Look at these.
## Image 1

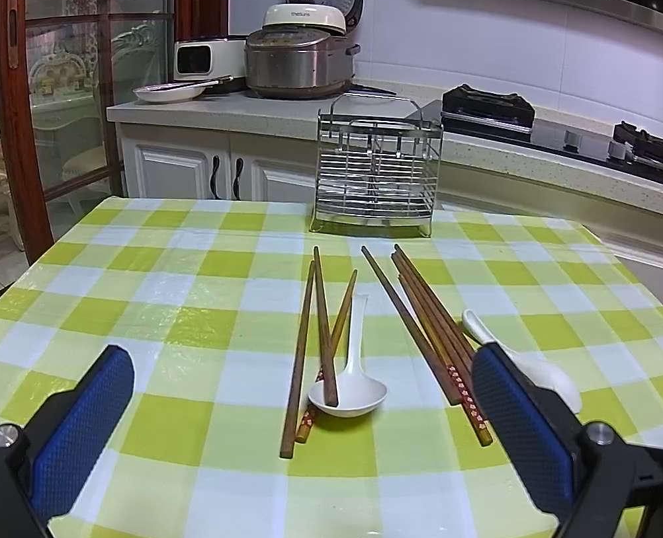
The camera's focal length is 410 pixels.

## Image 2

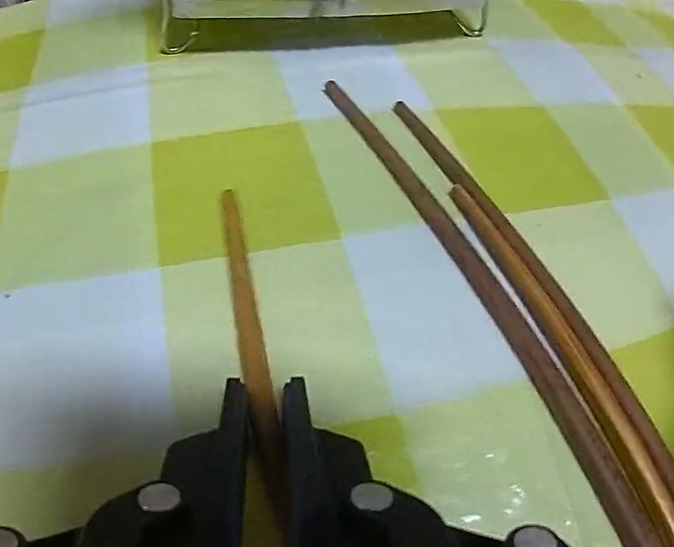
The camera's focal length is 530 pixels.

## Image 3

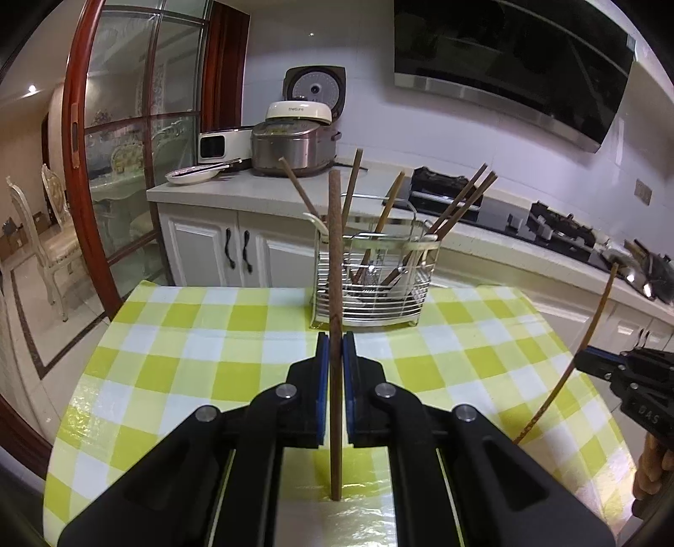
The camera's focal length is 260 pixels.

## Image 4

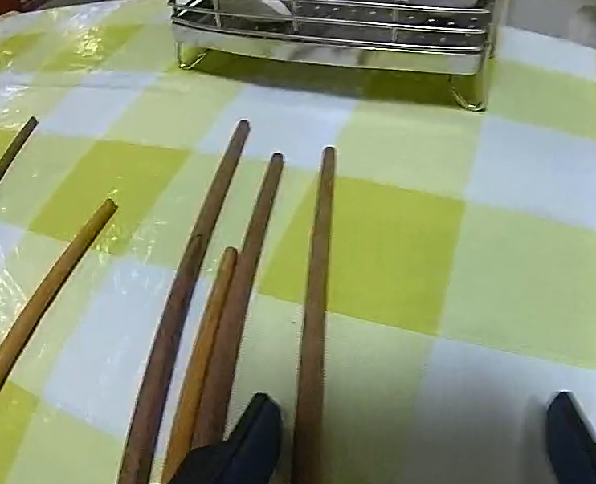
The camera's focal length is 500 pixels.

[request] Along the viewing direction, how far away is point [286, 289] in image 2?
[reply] 6in
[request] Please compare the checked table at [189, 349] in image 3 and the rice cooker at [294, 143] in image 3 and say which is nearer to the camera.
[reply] the checked table
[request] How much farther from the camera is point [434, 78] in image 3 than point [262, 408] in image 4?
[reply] 22in
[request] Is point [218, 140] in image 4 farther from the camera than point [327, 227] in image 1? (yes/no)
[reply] no
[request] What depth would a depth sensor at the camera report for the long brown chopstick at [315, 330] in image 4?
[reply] 6in
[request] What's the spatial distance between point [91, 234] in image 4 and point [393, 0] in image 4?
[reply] 6in
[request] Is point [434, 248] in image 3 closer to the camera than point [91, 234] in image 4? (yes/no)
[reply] no
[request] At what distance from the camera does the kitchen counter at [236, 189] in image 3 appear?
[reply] 25in
